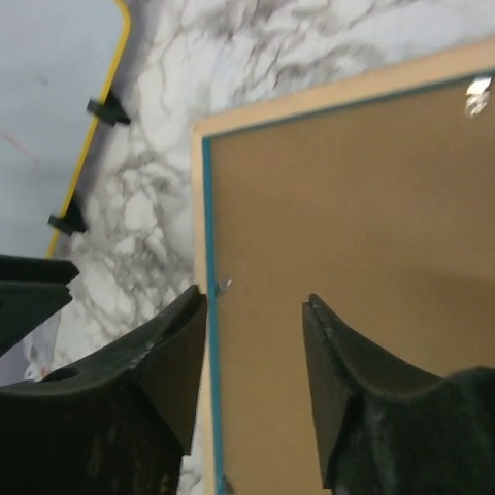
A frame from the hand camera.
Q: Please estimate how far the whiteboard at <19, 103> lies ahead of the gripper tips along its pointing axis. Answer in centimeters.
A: About 28.4 cm.
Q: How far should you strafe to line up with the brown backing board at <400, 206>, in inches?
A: Right 3.1 in.
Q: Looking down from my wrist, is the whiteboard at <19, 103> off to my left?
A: Yes.
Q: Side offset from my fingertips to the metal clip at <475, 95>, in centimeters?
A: Right 10.9 cm.
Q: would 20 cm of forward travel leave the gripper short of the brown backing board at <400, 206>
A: No.
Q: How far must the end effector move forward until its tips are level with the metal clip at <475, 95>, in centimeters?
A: About 10.5 cm.
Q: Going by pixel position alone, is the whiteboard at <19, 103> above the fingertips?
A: Yes.
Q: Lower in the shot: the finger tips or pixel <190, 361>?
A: Pixel <190, 361>.
